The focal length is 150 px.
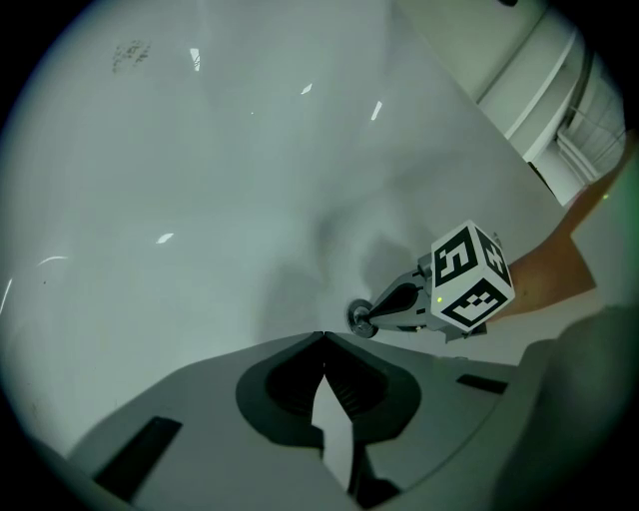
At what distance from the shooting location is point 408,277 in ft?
0.685

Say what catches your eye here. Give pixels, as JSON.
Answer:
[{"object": "stopper", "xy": [359, 320]}]
